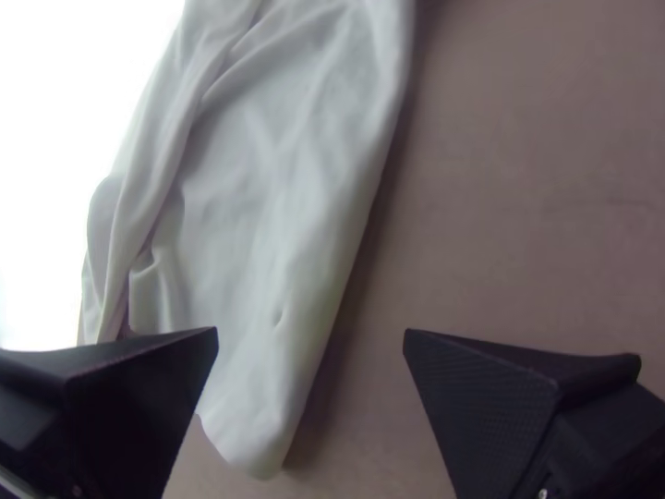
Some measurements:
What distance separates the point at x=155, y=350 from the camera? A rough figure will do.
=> 6 cm.
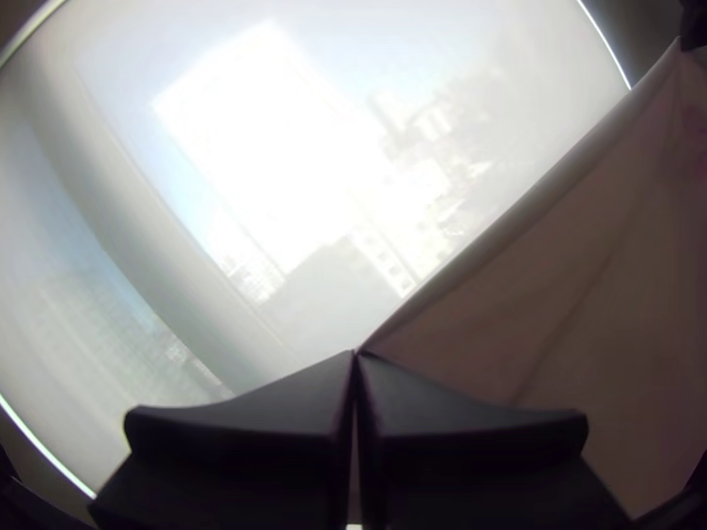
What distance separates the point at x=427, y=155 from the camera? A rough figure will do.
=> 62 cm.
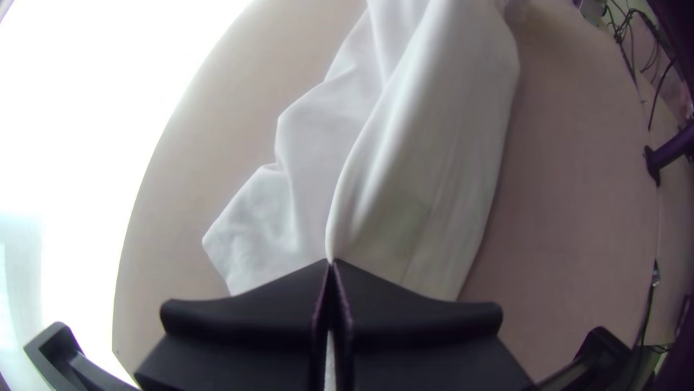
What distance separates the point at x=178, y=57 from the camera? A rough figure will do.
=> 38 cm.
